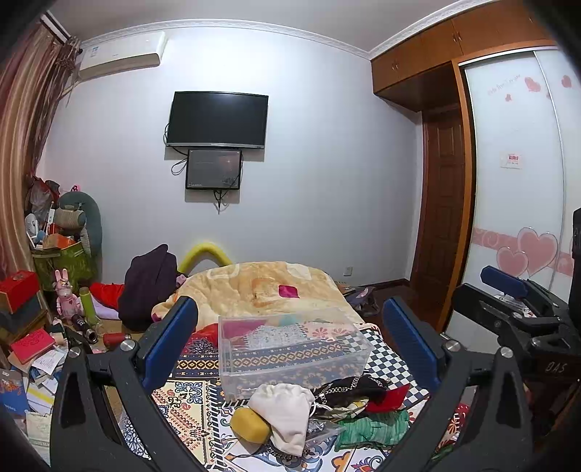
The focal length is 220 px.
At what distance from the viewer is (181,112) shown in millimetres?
1301

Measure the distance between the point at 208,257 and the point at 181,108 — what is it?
115.8cm

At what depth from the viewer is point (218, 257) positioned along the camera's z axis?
64.66 inches

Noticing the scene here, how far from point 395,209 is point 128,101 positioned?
269.1 cm

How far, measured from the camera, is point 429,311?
5.793ft

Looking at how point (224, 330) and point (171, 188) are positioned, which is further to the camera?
point (171, 188)

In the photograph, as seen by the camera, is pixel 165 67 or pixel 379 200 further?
pixel 379 200

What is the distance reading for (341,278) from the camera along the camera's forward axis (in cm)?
207.5

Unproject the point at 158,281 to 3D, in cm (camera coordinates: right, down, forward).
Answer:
(-56.5, 20.3, 81.8)

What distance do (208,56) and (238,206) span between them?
133.0cm

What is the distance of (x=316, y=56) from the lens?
1582 millimetres

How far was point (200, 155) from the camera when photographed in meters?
1.412

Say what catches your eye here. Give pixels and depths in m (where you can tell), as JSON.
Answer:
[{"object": "yellow sponge", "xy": [250, 425]}, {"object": "green cloth", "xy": [374, 428]}, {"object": "white drawstring pouch", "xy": [287, 410], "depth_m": 0.209}, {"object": "clear plastic box", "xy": [291, 350]}, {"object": "dark garment", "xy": [149, 283], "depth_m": 0.788}, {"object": "wardrobe", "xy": [519, 218]}]

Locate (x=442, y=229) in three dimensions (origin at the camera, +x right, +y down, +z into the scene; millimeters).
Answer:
(1509, -50, 1856)

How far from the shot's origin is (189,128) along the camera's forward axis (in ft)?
4.422

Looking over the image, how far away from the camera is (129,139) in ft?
4.129

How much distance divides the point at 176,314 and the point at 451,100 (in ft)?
8.234

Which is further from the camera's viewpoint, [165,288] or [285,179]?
[285,179]
